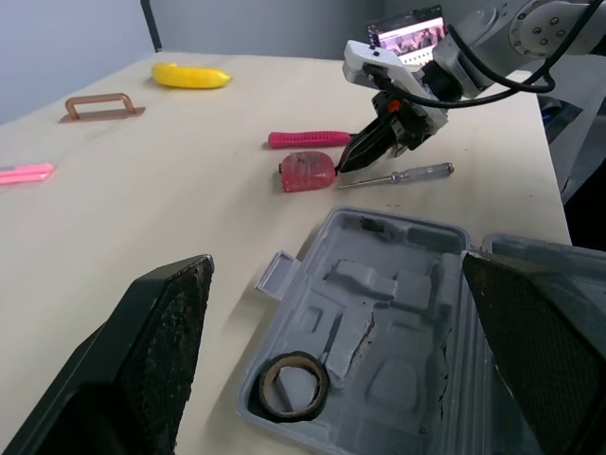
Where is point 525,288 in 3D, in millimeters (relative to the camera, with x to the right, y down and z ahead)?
(45, 12, 74)

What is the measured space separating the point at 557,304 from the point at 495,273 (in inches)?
0.80

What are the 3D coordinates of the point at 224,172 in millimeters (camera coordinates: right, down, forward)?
(-89, -62, 426)

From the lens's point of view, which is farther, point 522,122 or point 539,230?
point 522,122

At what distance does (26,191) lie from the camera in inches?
16.75

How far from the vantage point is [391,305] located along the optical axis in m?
0.259

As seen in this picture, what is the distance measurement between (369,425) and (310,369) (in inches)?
1.78

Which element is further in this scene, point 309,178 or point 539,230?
point 309,178

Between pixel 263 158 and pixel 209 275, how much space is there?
355mm

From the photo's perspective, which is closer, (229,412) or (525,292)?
(525,292)

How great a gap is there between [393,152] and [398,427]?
0.955 feet

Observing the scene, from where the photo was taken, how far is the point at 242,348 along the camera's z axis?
0.248 m

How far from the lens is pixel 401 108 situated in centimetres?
35.0

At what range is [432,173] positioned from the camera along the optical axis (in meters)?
0.396

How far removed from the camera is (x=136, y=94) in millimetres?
640

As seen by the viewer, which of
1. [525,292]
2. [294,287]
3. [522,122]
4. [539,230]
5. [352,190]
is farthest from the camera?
[522,122]

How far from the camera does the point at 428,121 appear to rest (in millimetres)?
354

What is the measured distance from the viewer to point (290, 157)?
41.1 centimetres

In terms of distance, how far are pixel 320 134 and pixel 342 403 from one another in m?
0.330

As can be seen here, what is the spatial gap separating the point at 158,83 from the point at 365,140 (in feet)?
1.529

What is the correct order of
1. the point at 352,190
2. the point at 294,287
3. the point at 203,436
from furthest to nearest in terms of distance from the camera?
the point at 352,190, the point at 294,287, the point at 203,436

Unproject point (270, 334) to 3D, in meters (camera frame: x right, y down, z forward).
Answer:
(-0.021, 0.069, 0.240)

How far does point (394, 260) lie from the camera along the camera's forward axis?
0.294 metres
